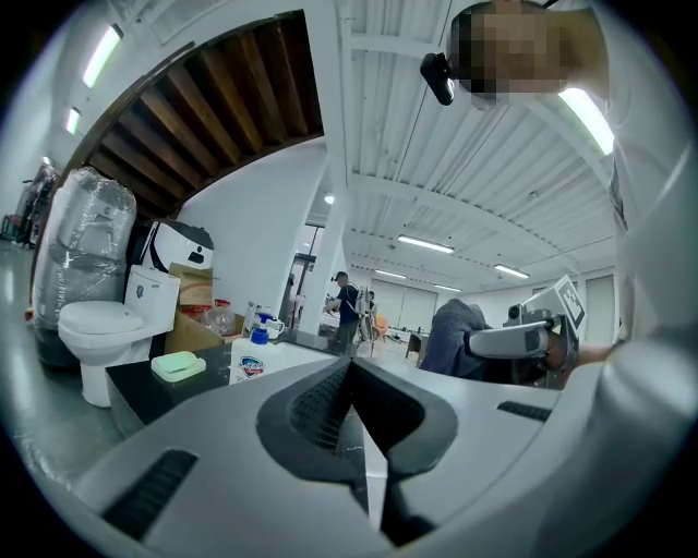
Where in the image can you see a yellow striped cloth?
I don't see a yellow striped cloth.
